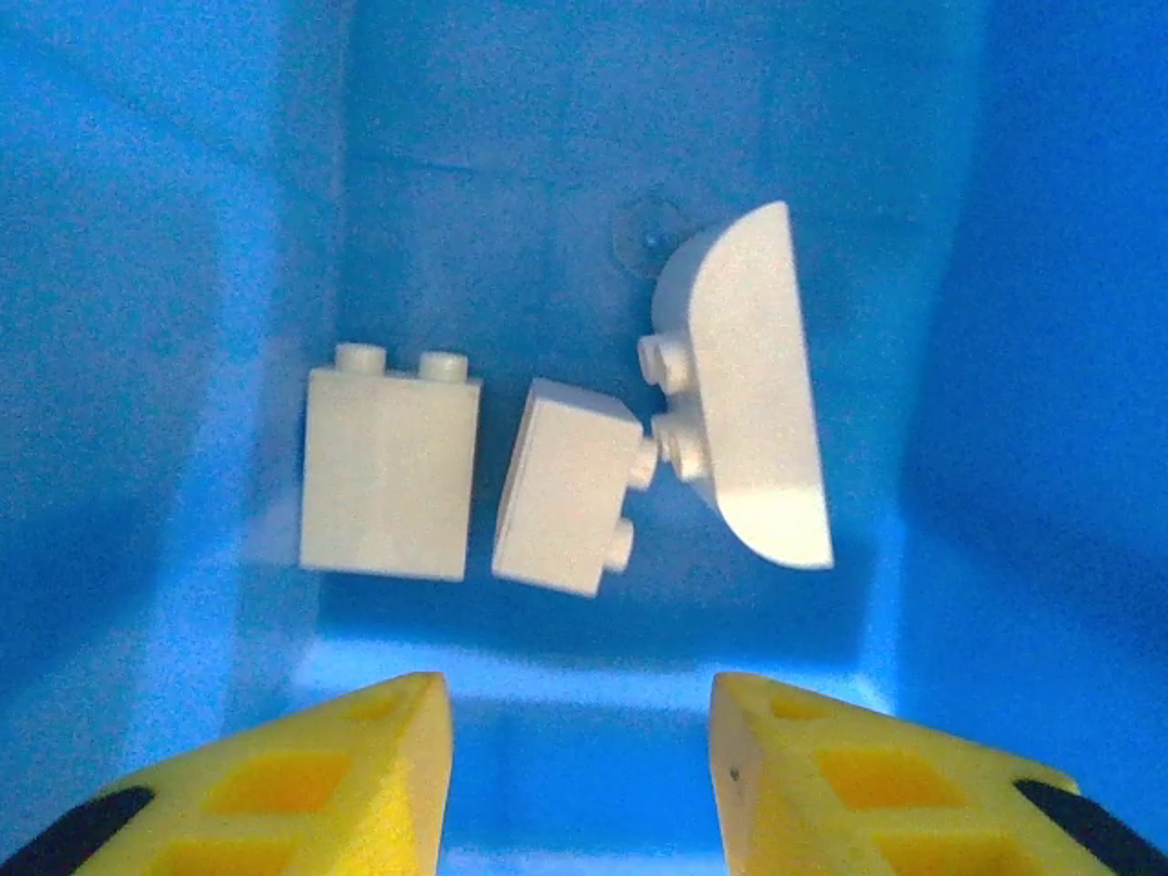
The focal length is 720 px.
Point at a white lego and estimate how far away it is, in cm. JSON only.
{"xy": [391, 437], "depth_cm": 13.2}
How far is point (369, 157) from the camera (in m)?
0.136
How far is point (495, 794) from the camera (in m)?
0.123
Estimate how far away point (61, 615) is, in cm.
7.9
